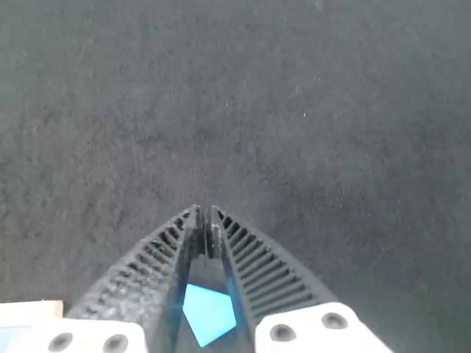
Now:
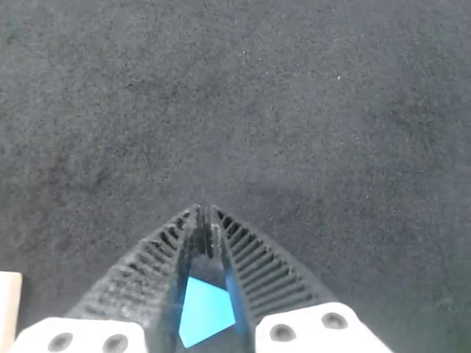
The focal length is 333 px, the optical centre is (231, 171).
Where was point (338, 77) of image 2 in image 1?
[304, 114]
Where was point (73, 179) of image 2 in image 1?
[100, 220]
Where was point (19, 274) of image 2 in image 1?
[61, 302]
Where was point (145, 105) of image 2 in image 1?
[153, 155]
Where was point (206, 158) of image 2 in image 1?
[205, 190]
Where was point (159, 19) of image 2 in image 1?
[159, 89]
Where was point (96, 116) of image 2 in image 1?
[116, 168]
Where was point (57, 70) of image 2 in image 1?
[84, 136]
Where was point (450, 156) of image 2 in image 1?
[405, 165]
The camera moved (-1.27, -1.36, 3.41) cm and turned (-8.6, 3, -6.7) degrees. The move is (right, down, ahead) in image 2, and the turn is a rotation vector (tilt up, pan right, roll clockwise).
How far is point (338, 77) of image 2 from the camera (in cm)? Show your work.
Match in image 1: (304, 114)
Lens distortion: small
Without the rotation = (304, 114) rotated by (8.6, -3, 6.7) degrees = (297, 70)
Shift in x = 297 − 338 = -41 px
Pixels from centre = 297 − 231 = 66 px
Depth = (focal length × move right − pixels from centre × move ahead) ÷ shift = (333 × (-1.27) − 66 × 3.41) ÷ (-41) = (-422.91 − 225.06) ÷ (-41) = -647.97 ÷ (-41) = 15.8 cm
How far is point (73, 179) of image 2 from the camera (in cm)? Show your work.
Match in image 1: (100, 220)
Lens distortion: small
Without the rotation = (100, 220) rotated by (8.6, -3, 6.7) degrees = (78, 153)
Shift in y = 153 − 179 = -26 px
Pixels from centre = 153 − 171 = -18 px
Depth = (focal length × move down − pixels from centre × move ahead) ÷ shift = (333 × (-1.36) − (-18) × 3.41) ÷ (-26) = (-452.88 − (-61.38)) ÷ (-26) = -391.5 ÷ (-26) = 15.1 cm
